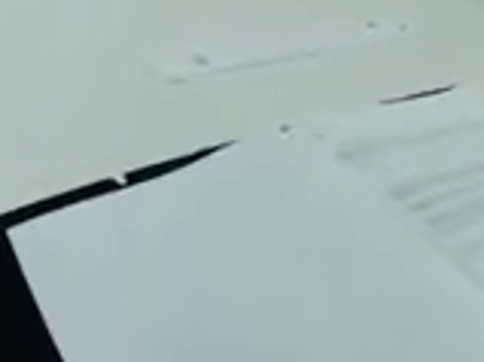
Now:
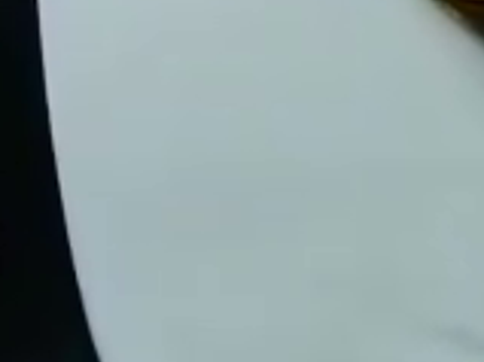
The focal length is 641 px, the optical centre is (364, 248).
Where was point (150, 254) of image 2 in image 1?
out of view
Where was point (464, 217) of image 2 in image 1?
[368, 354]
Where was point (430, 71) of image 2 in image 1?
[325, 238]
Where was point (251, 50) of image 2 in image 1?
[188, 266]
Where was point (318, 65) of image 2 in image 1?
[240, 263]
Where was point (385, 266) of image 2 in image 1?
out of view
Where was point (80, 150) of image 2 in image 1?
out of view
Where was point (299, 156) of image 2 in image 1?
[244, 345]
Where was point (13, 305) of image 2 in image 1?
out of view
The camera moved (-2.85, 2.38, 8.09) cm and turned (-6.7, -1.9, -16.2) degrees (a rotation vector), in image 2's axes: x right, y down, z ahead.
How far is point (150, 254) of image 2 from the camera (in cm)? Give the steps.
In image 1: out of view, so can't triangulate
Depth ≈ 15.5 cm
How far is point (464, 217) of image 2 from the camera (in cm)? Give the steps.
In image 1: (368, 354)
Lens distortion: small
With the camera's turn undone = (368, 354) rotated by (6.7, 1.9, 16.2) degrees = (370, 279)
Parallax in x = 370 - 464 = -94 px
Pixels from centre = 370 - 364 = 6 px
Depth = (focal length × move right - pixels from centre × move ahead) / parallax = (641 × (-2.85) - 6 × 8.09) / (-94) = (-1826.85 - 48.54) / (-94) = -1875.39 / (-94) = 20.0 cm
